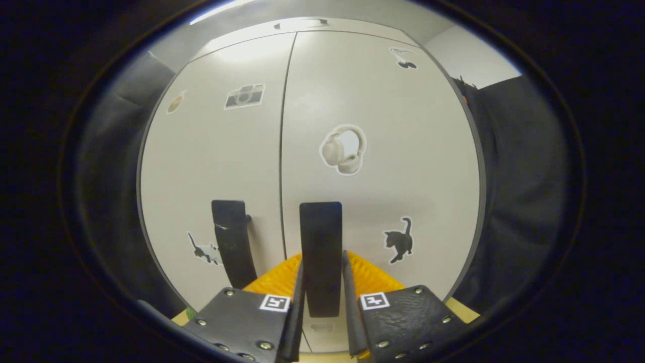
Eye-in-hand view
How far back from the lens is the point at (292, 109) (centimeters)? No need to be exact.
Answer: 15
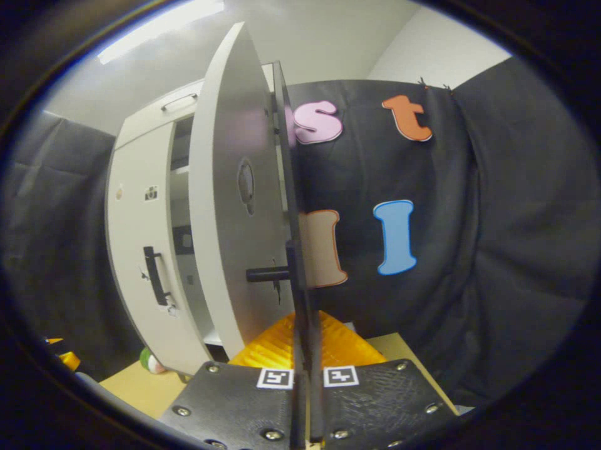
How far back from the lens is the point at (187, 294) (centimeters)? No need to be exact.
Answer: 65
